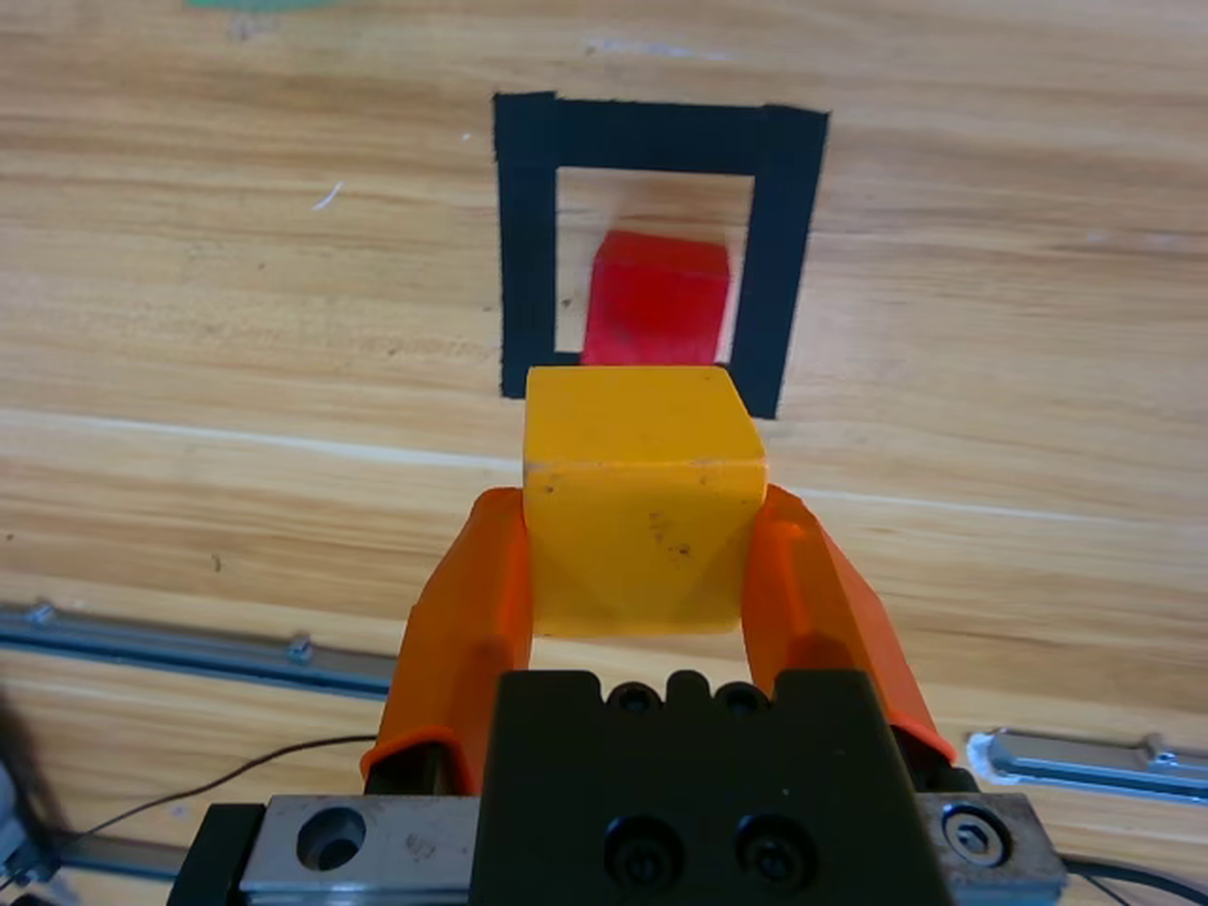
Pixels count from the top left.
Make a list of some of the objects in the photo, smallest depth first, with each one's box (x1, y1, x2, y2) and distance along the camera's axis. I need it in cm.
- red cube: [581, 230, 730, 364], 21.0 cm
- black tape square: [495, 92, 829, 419], 22.5 cm
- metal rail: [968, 729, 1208, 806], 31.5 cm
- metal rail: [0, 602, 396, 700], 34.8 cm
- metal rail: [55, 834, 187, 883], 45.9 cm

